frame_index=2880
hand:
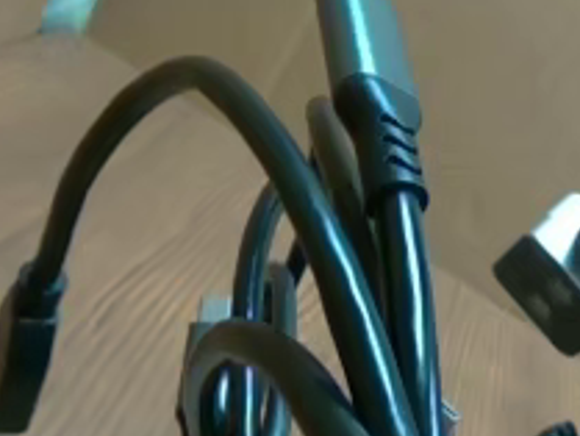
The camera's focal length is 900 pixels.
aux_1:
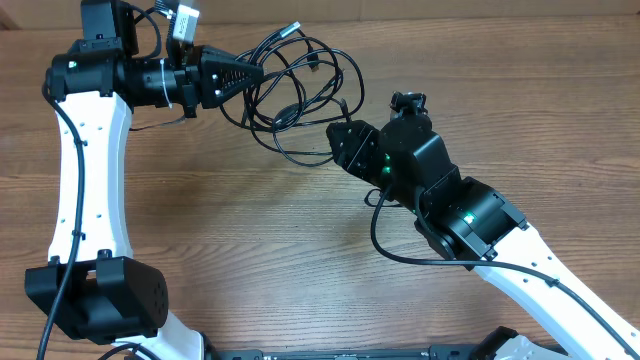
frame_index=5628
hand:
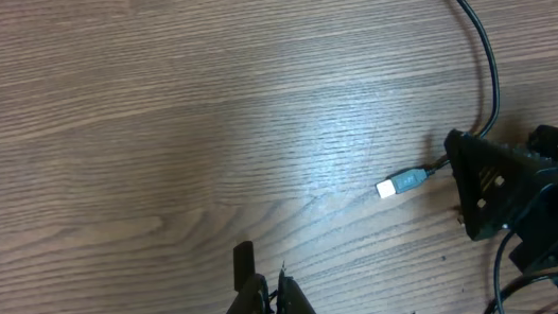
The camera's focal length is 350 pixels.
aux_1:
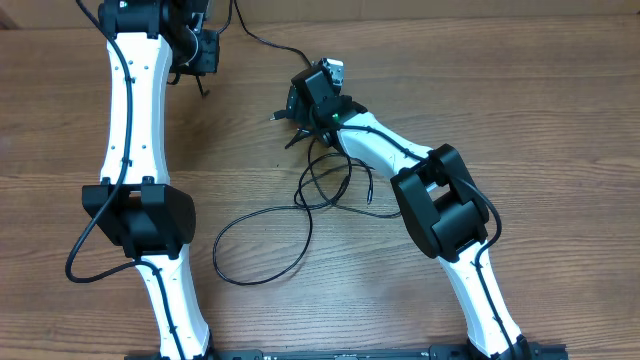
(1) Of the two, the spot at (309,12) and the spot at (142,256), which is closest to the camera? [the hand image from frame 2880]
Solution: spot at (142,256)
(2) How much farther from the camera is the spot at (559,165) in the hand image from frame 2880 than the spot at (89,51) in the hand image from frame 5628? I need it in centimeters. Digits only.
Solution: 69.2
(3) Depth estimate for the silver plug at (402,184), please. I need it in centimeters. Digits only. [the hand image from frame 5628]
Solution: 29.2
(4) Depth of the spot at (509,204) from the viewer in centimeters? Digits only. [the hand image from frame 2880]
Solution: 101.5
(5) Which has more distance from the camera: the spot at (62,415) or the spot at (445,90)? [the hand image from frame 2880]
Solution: spot at (445,90)
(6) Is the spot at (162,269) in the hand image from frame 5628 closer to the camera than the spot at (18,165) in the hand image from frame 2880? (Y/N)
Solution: Y
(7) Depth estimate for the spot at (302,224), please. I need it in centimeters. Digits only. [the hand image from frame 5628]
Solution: 29.4
